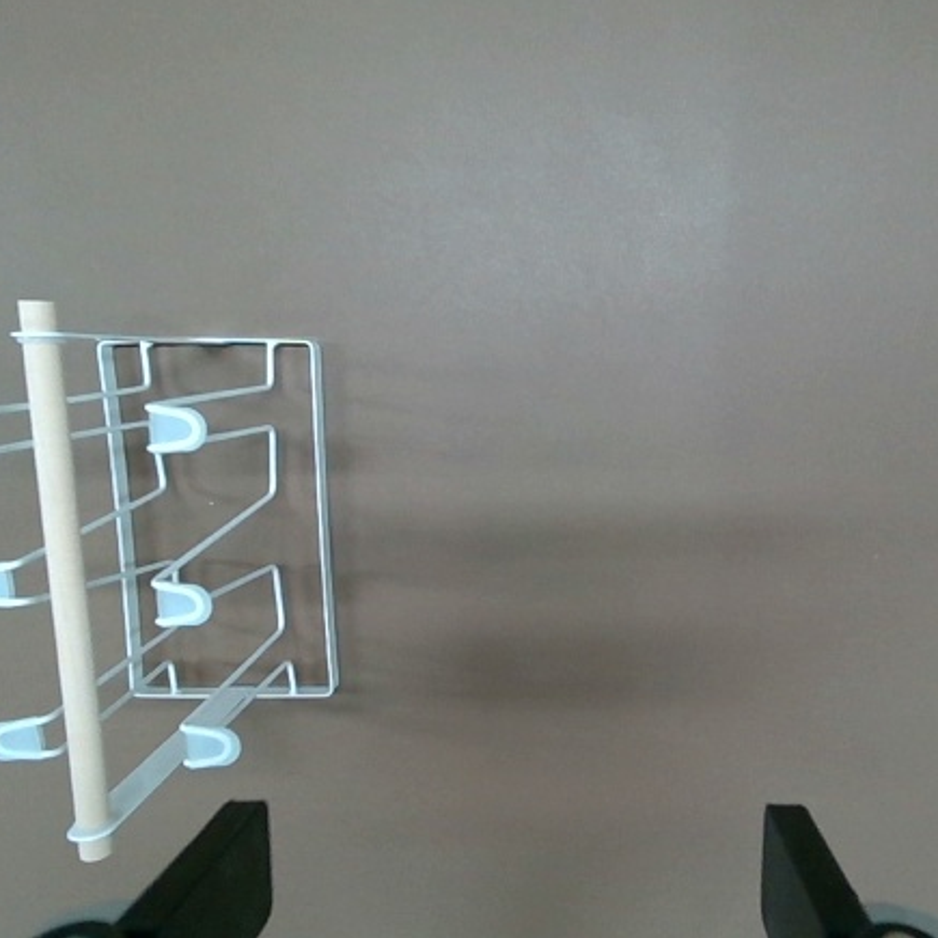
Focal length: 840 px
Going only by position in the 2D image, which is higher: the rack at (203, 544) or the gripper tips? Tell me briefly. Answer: In the 2D image, the rack at (203, 544) appears higher than the gripper tips.
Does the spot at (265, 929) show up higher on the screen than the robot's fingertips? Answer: No.
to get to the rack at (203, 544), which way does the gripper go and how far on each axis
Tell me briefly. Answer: 8.3 inches left, 0.3 inches up and 13.1 inches forward, relative to the hand.
